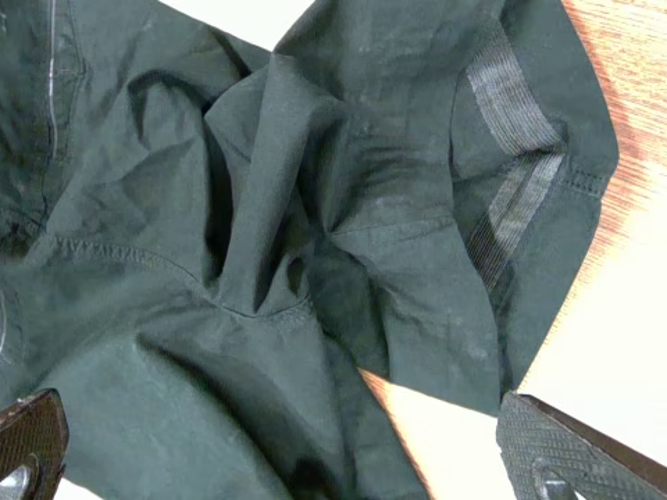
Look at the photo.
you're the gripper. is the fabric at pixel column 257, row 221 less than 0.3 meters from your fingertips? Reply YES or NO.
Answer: YES
